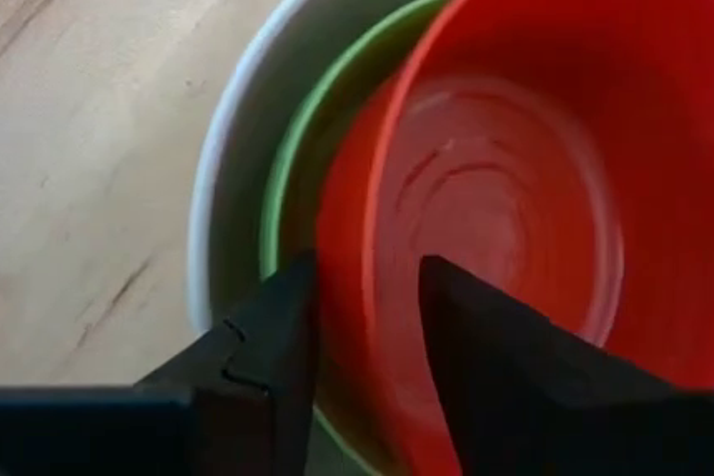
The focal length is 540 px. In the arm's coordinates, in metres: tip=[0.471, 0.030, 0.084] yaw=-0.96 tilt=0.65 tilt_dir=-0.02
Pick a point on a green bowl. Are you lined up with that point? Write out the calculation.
Green bowl: at (290, 168)
Spot straight below the gripper: (268, 275)
Gap right in the image ~ -0.013 m (measured in the arm's xy plane; from this camera angle, the point appears right of the landing spot)
Gap up in the image ~ 0.023 m
Image right, in the arm's axes = (cos(yaw), sin(yaw)) = (cos(-0.96), sin(-0.96)) = (0.574, -0.819)
Image up, in the arm's axes = (-sin(yaw), cos(yaw)) = (0.819, 0.574)
Move = gap right * image right + gap up * image up = -0.013 * (0.574, -0.819) + 0.023 * (0.819, 0.574) = (0.011, 0.024) m
Goal = tip + move = (0.471, 0.030) + (0.011, 0.024) = (0.482, 0.054) m
Distance to move = sqrt(0.011**2 + 0.024**2) = 0.026 m
Lined up (within 0.02 m)? 0.026 >= 0.02, so no
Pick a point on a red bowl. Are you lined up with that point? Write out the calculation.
Red bowl: at (566, 177)
Spot straight below the gripper: (268, 275)
Gap right in the image ~ 0.071 m
Gap up in the image ~ 0.027 m
Image right, in the arm's axes = (cos(yaw), sin(yaw)) = (cos(-0.96), sin(-0.96)) = (0.574, -0.819)
Image up, in the arm's axes = (-sin(yaw), cos(yaw)) = (0.819, 0.574)
Move = gap right * image right + gap up * image up = 0.071 * (0.574, -0.819) + 0.027 * (0.819, 0.574) = (0.063, -0.043) m
Goal = tip + move = (0.471, 0.030) + (0.063, -0.043) = (0.534, -0.013) m
Distance to move = sqrt(0.063**2 + (-0.043)**2) = 0.076 m
Lined up (within 0.02 m)? 0.076 >= 0.02, so no
